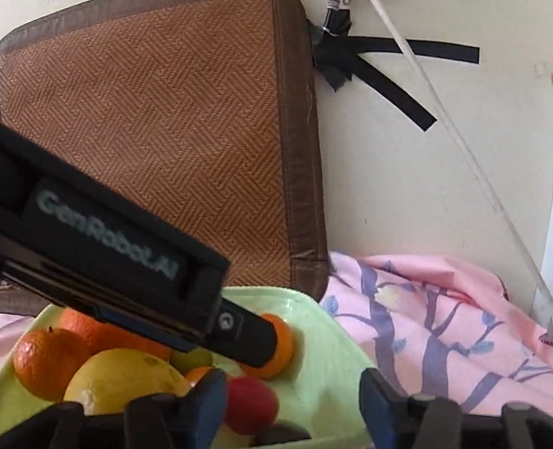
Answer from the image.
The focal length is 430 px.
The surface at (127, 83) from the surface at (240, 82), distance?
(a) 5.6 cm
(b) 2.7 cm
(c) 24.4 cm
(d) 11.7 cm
(d) 11.7 cm
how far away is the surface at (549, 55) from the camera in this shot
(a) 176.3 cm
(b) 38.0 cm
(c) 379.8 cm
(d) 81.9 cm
(b) 38.0 cm
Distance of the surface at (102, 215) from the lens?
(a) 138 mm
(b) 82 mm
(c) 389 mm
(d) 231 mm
(b) 82 mm
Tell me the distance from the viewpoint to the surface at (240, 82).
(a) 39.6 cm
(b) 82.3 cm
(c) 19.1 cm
(a) 39.6 cm
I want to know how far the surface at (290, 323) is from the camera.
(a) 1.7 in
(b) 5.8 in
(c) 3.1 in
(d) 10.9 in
(d) 10.9 in
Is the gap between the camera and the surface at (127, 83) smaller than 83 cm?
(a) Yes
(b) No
(a) Yes
